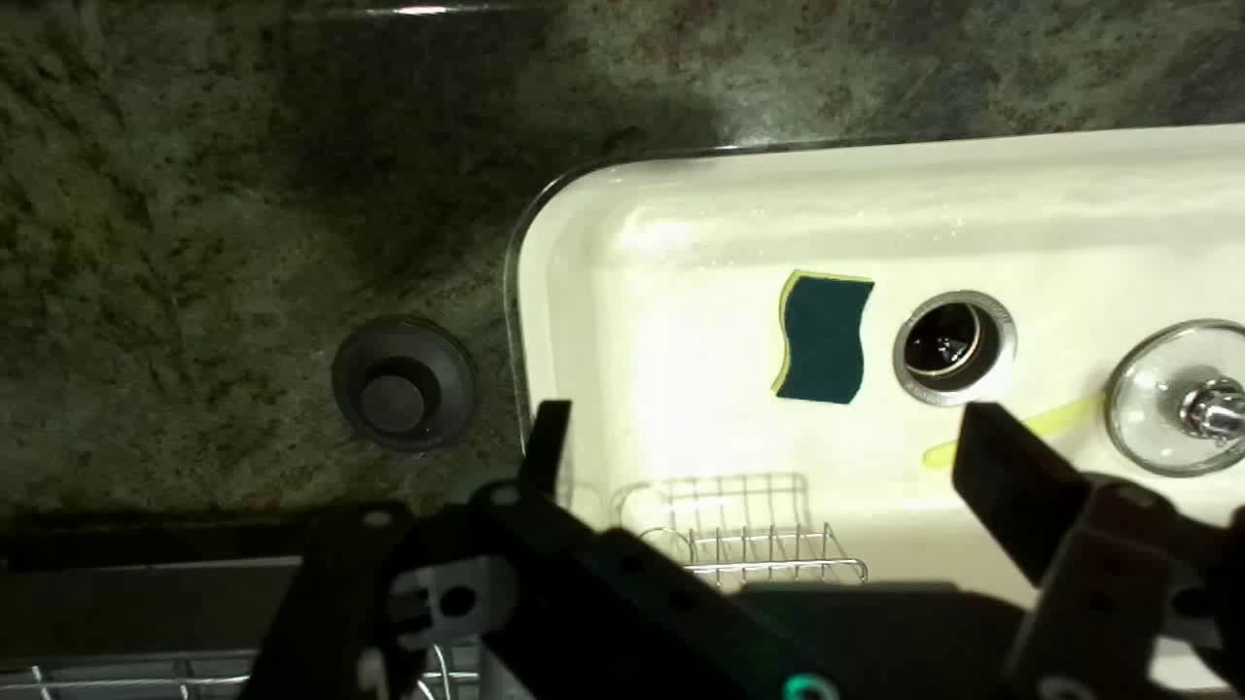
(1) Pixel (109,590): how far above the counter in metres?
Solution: 0.041 m
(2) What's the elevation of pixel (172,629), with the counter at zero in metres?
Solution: 0.071 m
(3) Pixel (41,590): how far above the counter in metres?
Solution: 0.036 m
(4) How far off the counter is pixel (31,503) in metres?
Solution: 0.000 m
